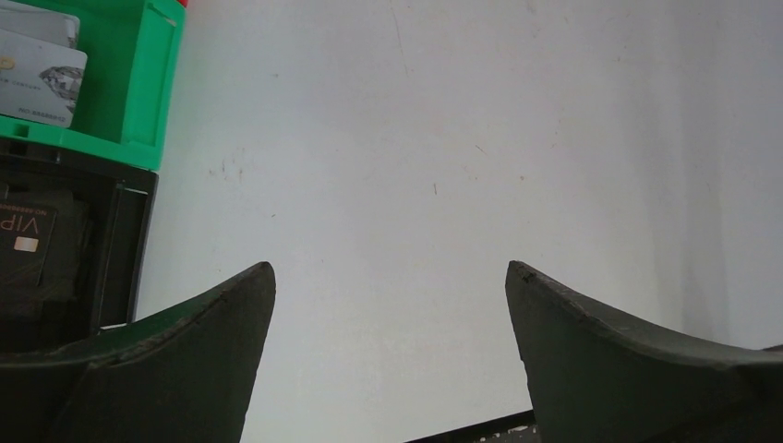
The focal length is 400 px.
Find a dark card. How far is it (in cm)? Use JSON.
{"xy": [25, 219], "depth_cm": 25.6}
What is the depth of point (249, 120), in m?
0.325
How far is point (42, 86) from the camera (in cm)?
26.0
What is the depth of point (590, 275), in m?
0.456
